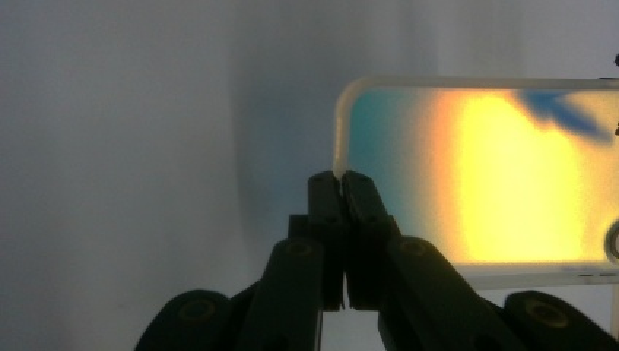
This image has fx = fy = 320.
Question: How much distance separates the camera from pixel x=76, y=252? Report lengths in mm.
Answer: Roughly 118 millimetres.

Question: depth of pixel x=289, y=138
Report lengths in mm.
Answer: Roughly 155 millimetres.

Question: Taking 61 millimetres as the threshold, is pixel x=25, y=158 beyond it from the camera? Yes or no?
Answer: Yes.

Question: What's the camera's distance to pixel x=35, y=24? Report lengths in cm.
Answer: Roughly 10.5 centimetres.

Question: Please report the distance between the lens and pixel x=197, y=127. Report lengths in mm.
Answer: Roughly 134 millimetres.

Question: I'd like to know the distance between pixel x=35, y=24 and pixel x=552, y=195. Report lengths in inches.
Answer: Roughly 9.4 inches.

